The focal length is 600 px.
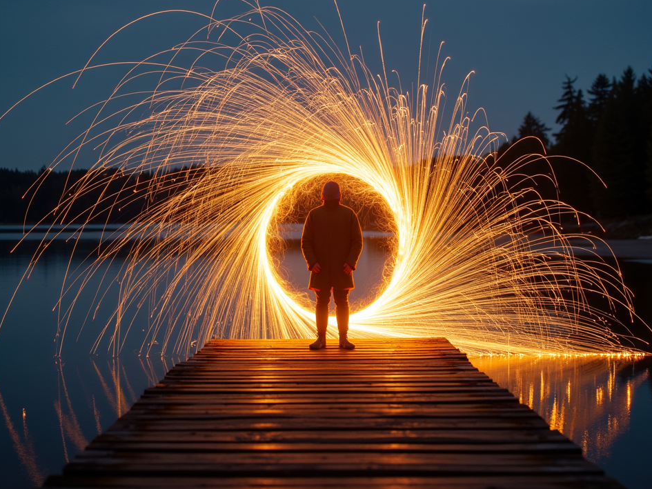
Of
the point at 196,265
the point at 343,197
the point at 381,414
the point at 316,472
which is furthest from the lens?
the point at 196,265

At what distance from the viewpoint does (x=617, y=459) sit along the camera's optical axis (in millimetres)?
7276

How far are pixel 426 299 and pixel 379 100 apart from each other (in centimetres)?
390

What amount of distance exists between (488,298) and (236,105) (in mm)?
11850

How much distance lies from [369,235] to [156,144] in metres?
60.7

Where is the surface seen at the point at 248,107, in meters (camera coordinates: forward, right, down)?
(9.96, -1.28, -2.28)

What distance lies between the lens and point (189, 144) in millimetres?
10009

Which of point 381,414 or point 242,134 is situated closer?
point 381,414

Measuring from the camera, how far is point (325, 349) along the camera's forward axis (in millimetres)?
7303

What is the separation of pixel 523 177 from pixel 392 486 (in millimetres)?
58140

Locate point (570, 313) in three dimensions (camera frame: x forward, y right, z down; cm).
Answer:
(1524, 620, 175)

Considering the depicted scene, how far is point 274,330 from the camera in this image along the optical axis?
14.3 meters

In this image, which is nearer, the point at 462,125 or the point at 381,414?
the point at 381,414

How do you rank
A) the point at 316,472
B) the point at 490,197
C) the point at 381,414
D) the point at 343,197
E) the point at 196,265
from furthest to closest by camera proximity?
the point at 490,197
the point at 196,265
the point at 343,197
the point at 381,414
the point at 316,472

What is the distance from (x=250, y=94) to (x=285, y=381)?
5.75 meters

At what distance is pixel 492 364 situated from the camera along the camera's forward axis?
11374mm

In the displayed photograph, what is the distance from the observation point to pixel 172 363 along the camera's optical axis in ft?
39.6

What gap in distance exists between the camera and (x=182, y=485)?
3414 millimetres

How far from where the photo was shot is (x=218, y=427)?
4.32 meters

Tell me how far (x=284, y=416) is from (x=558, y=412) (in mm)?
5794

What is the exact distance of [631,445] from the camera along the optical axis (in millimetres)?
7650

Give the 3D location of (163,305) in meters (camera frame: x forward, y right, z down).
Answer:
(20.23, -5.48, 2.04)

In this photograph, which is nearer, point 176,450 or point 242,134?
point 176,450
